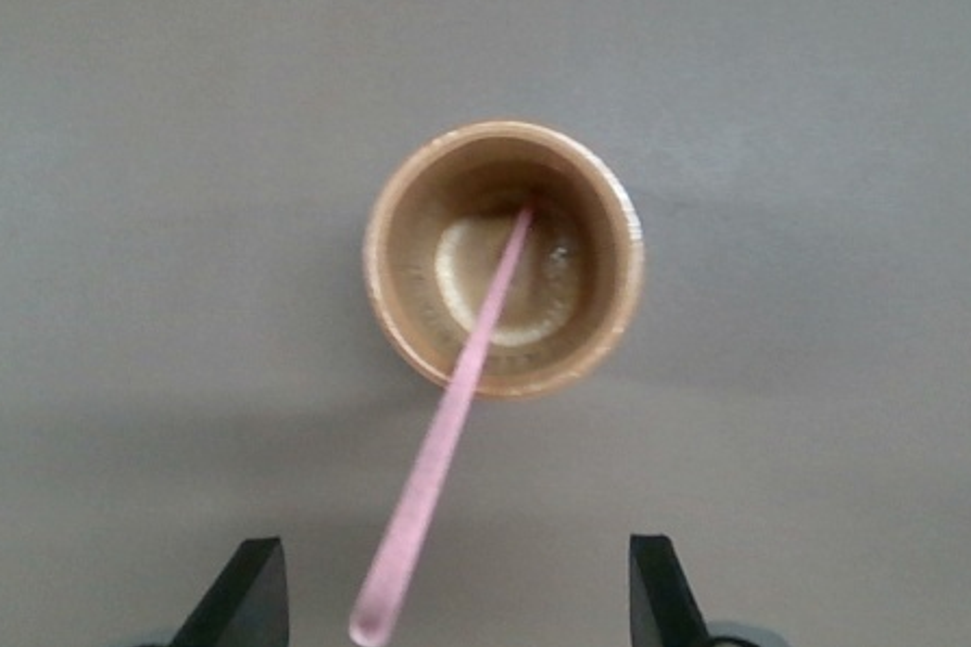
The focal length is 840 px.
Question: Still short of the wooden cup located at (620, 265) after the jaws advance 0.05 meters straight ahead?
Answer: Yes

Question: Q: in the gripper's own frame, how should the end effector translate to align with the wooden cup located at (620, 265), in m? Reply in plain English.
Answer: Adjust 0.042 meters to the right and 0.051 meters up.

